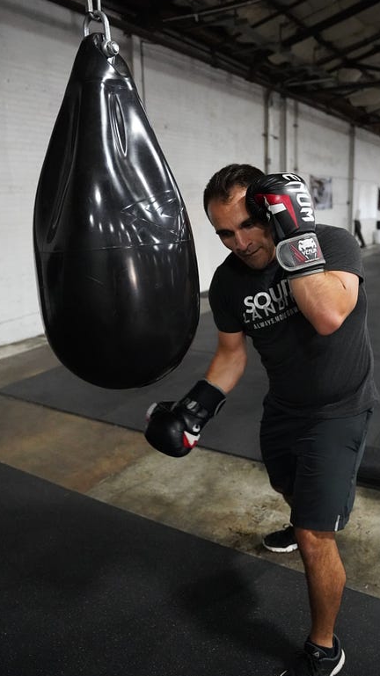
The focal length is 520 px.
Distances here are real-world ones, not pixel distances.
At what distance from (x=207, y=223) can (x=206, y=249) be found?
37 cm

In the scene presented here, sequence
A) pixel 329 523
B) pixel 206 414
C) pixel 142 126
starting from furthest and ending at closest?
pixel 206 414 > pixel 329 523 > pixel 142 126

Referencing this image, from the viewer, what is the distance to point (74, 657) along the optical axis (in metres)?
1.50

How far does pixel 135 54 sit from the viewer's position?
19.4ft

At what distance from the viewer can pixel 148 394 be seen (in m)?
3.63

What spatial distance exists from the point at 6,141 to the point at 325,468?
4408mm

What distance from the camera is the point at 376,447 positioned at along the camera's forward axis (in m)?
2.61

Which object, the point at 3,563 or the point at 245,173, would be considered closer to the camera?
the point at 245,173

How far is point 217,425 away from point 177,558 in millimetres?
1206

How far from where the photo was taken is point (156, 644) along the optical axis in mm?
1540

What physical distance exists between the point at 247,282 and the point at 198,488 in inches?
50.1

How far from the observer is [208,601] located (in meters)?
1.71

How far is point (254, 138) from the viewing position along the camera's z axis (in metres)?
8.50

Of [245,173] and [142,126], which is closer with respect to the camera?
[142,126]

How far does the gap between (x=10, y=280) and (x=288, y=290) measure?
13.4 feet

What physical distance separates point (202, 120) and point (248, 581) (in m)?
6.62

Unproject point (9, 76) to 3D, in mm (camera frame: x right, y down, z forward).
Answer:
(-1599, -2311, 4589)

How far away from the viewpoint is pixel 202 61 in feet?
22.4

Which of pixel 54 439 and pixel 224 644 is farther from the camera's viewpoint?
pixel 54 439

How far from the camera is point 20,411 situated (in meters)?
3.43

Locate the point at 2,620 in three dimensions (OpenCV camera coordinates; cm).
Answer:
(-61, 91, 166)

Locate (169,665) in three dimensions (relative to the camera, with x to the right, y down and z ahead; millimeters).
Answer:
(-59, 934, 1467)

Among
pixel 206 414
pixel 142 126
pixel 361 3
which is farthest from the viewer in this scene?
pixel 361 3
